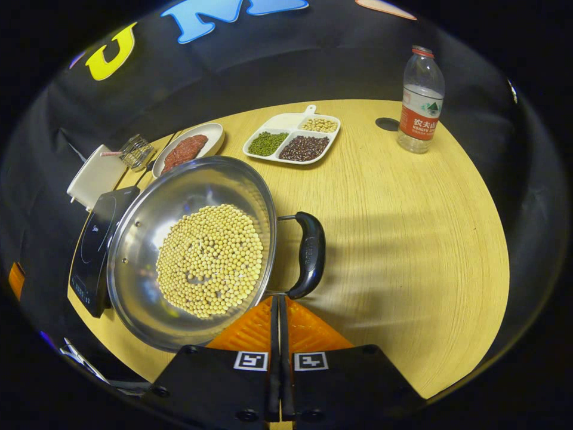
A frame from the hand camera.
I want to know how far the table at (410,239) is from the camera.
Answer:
around 187 millimeters
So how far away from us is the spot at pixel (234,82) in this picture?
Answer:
around 388 millimeters
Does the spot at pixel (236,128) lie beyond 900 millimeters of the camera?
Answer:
no
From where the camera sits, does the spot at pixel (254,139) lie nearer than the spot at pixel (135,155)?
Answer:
yes
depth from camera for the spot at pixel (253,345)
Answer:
around 74 millimeters
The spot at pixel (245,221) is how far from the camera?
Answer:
around 237 millimeters
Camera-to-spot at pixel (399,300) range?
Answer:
around 155 millimeters
